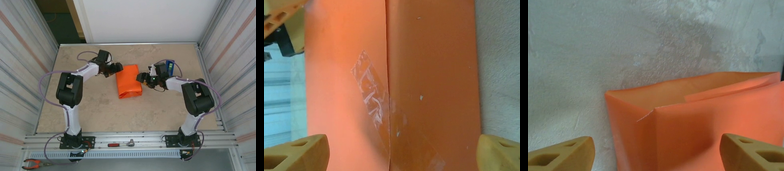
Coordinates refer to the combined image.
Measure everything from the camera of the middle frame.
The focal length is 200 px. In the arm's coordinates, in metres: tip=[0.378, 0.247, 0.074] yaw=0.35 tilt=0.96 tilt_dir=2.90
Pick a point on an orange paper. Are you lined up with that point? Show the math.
Orange paper: at (428, 53)
Where the gripper would land, going straight down: (402, 143)
Offset right in the picture ~ 0.004 m
Offset up in the picture ~ 0.043 m
Picture right, in the arm's axes = (cos(yaw), sin(yaw)) = (cos(0.35), sin(0.35)) = (0.939, 0.343)
Picture up, in the arm's axes = (-sin(yaw), cos(yaw)) = (-0.343, 0.939)
Move = offset right * picture right + offset up * picture up = 0.004 * (0.939, 0.343) + 0.043 * (-0.343, 0.939) = (-0.011, 0.042) m
Goal = tip + move = (0.378, 0.247) + (-0.011, 0.042) = (0.367, 0.289) m
Distance to move = sqrt((-0.011)**2 + 0.042**2) = 0.043 m
Lined up (within 0.02 m)? 0.043 >= 0.02, so no
